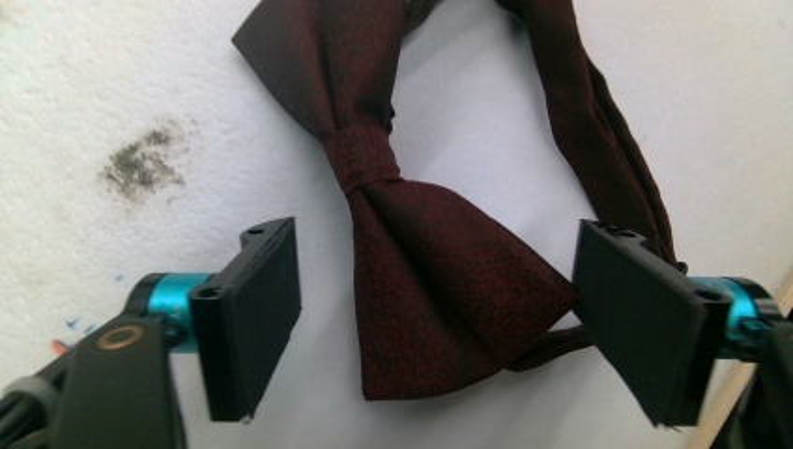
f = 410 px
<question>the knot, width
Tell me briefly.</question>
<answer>Maybe 1.4 cm.</answer>
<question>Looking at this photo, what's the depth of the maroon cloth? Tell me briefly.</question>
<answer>That's 8.3 cm.</answer>
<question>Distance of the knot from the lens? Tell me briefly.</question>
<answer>Looks like 9.1 cm.</answer>
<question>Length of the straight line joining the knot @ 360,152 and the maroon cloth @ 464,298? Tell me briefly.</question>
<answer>About 3.9 cm apart.</answer>
